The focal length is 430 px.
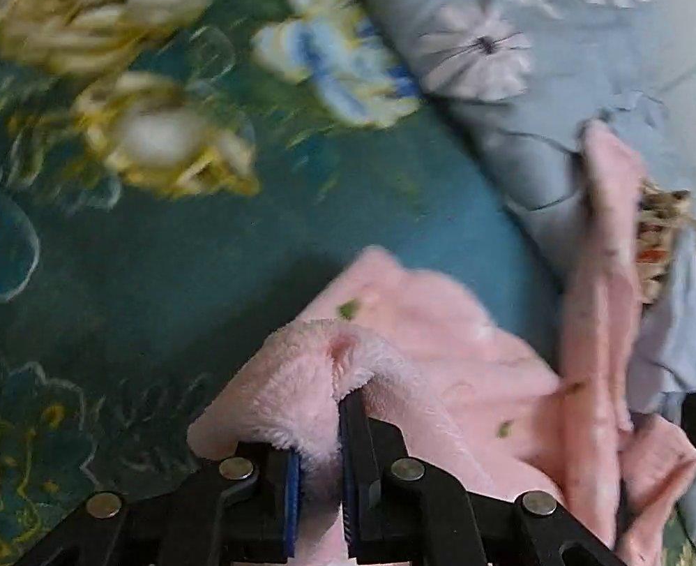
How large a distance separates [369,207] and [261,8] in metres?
0.201

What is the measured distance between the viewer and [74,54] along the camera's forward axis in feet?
0.695

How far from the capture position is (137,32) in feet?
0.795

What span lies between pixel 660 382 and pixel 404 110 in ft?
1.205

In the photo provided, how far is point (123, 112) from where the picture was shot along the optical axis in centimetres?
22.4

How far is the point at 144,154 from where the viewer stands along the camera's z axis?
0.743 feet

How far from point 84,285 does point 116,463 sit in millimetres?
91

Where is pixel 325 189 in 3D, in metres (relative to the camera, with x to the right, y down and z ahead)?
(-0.015, -0.064, 0.289)

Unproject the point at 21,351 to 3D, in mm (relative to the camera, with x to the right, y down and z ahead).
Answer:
(-156, 35, 162)

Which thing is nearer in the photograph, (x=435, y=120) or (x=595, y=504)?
(x=595, y=504)

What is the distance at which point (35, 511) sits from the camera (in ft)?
0.465

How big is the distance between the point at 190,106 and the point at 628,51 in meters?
0.735

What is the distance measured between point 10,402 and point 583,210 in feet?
1.571

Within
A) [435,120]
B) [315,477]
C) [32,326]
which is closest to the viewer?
[315,477]

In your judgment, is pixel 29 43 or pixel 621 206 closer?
pixel 29 43

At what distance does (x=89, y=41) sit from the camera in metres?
0.220

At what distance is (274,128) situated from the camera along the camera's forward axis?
28.2 cm

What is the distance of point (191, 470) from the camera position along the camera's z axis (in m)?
0.190

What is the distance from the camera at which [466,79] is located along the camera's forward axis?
1.163 ft

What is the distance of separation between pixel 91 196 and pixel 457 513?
8.98 inches

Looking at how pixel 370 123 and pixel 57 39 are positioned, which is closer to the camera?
pixel 57 39

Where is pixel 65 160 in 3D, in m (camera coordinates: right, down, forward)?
(-0.159, -0.069, 0.197)

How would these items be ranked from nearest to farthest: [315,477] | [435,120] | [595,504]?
[315,477] < [595,504] < [435,120]
